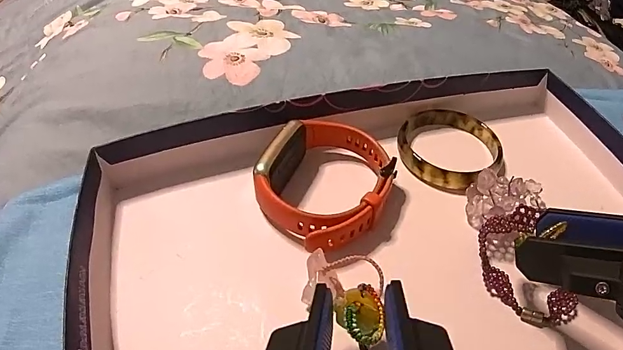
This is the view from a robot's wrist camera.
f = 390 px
How wide is the orange watch @ x=325, y=233, for grasping purposes?
Answer: roughly 62 mm
Range to the orange watch @ x=325, y=233?
Answer: roughly 161 mm
What distance is the shallow pink-lined tray @ x=180, y=284 from the camera at?
Answer: roughly 155 mm
